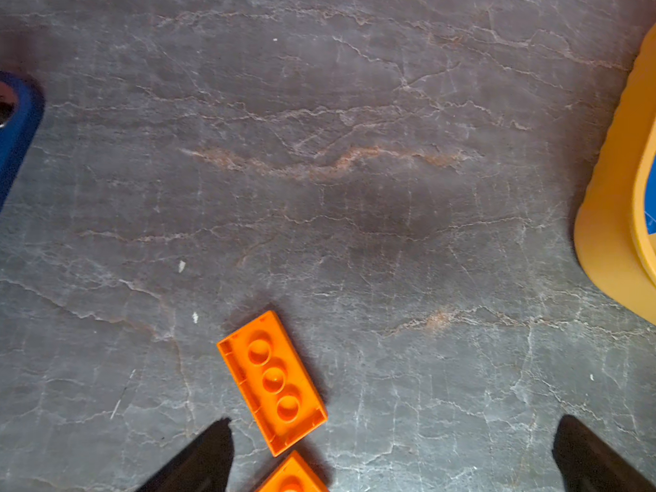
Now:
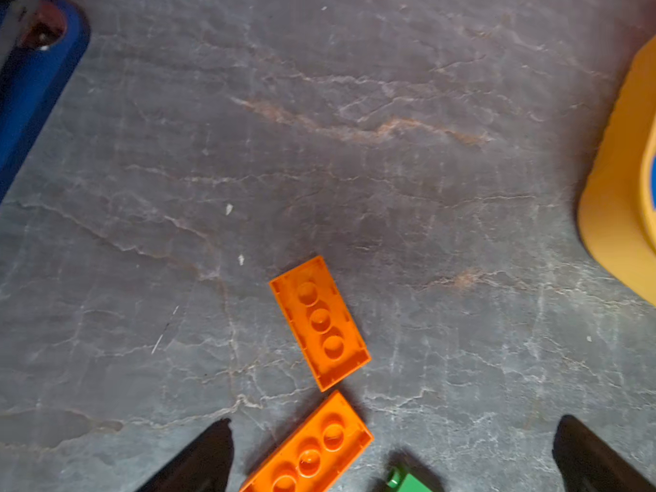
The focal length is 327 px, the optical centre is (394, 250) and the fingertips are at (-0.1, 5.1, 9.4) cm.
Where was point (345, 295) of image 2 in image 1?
[304, 347]
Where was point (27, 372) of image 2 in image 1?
out of view
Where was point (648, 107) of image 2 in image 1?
[650, 106]
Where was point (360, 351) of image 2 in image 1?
[316, 411]
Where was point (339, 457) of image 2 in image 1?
out of view
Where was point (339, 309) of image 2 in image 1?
[295, 365]
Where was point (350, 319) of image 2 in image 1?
[306, 376]
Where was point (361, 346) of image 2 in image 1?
[317, 405]
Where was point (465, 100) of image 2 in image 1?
[436, 117]
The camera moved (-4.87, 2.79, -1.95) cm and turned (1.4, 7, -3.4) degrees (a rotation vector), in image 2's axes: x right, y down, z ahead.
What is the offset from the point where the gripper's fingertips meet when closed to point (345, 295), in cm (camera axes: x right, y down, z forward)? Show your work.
In image 1: (304, 347)
Lens distortion: small
Without the rotation = (304, 347) rotated by (-1.4, -7, 3.4) degrees = (252, 353)
Disparity in x = 252 − 345 = -93 px
Pixels from centre = 252 − 394 = -142 px
Depth = (focal length × move right − pixels from centre × move ahead) ÷ disparity = (327 × (-4.87) − (-142) × (-1.95)) ÷ (-93) = (-1592.49 − 276.9) ÷ (-93) = -1869.39 ÷ (-93) = 20.1 cm
Right of the camera ≈ -3.0 cm
Down from the camera ≈ 2.6 cm
From the fingertips = (right, down, depth) − fingertips = (-3.0, 2.6, 20.1) − (-0.1, 5.1, 9.4) = (-2.9, -2.5, 10.7) cm
Would closing now pinch that exact spot? no
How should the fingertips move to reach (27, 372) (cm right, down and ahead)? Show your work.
In image 1: out of view, so can't triangulate
Depth by eye ≈ 15.7 cm
Right of the camera ≈ -17.7 cm
Down from the camera ≈ 5.5 cm
From the fingertips = (right, down, depth) − fingertips = (-17.7, 5.5, 15.7) − (-0.1, 5.1, 9.4) = (-17.6, 0.4, 6.3) cm
Would closing now pinch that exact spot? no
